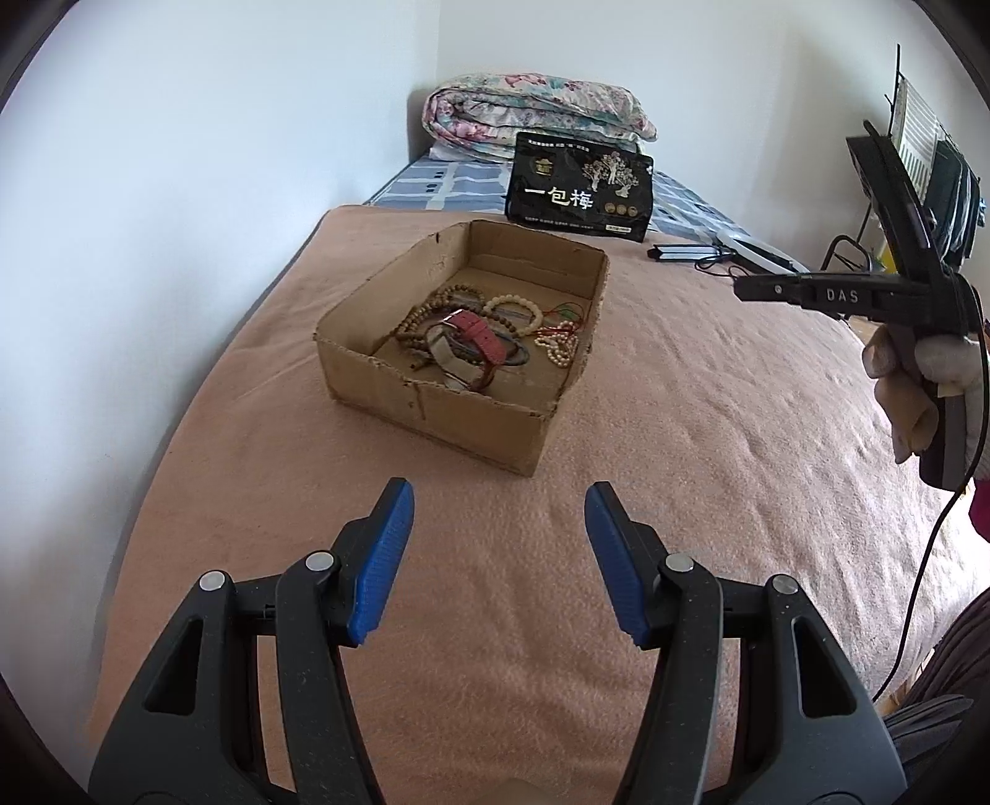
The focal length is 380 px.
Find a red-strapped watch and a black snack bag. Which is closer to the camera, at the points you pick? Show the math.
Red-strapped watch: pixel (472, 328), depth: about 24.6 cm
Black snack bag: pixel (575, 186), depth: about 52.8 cm
Compare the depths: 24.6 < 52.8
Closer: red-strapped watch
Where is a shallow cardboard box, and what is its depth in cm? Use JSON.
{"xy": [503, 426], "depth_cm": 21.1}
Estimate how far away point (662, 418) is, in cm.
28.8
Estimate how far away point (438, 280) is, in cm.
38.8
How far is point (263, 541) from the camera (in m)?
0.190
